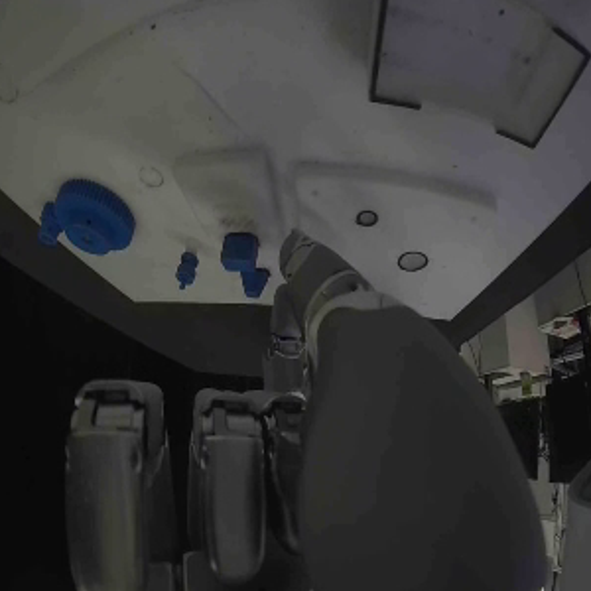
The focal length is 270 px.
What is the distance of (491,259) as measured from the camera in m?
0.166

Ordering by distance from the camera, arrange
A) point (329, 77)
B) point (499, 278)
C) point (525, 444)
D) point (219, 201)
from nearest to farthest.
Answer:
point (329, 77) → point (219, 201) → point (499, 278) → point (525, 444)

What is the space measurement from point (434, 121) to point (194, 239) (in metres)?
0.167

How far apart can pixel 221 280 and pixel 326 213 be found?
131 millimetres

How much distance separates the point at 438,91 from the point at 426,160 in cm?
4.7

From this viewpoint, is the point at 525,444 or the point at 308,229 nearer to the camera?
the point at 308,229

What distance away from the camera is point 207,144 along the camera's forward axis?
0.128 m

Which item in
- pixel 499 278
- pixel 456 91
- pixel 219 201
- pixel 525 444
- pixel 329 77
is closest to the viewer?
pixel 456 91

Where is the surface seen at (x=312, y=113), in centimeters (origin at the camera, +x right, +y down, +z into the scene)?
(0.6, -6.6, 11.1)

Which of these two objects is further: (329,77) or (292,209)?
(292,209)

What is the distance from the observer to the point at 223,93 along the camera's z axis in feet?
0.346

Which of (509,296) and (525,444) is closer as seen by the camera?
(509,296)

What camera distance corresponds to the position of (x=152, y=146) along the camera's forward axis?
0.419ft

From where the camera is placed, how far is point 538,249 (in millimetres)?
146

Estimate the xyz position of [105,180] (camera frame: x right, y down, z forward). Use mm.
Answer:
(-120, -64, 143)

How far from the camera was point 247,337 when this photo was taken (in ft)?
1.303

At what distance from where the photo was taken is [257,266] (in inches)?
8.22

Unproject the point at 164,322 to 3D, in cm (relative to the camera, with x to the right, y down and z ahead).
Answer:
(-19.5, 2.5, 37.0)

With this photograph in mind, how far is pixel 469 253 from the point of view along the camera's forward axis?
0.545ft

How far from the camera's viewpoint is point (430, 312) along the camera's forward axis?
9.94 inches

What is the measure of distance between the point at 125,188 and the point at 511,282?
0.307 m

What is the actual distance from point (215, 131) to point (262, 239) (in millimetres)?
70

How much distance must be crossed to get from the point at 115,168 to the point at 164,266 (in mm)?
105
